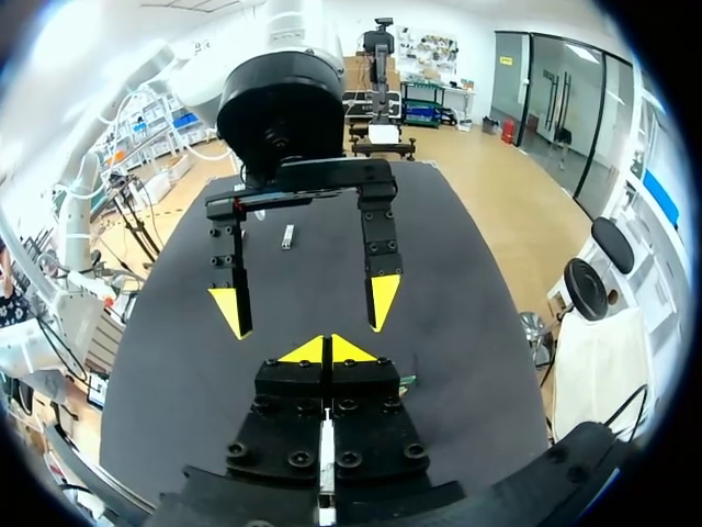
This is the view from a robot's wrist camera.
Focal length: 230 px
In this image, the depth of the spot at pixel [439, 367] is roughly 236 mm.
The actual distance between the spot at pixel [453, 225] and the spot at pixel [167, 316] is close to 542 mm.
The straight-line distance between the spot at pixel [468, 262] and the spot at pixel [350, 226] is 217 mm.
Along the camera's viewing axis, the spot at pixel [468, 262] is 337 mm out.
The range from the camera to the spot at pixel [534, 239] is 1330 mm.
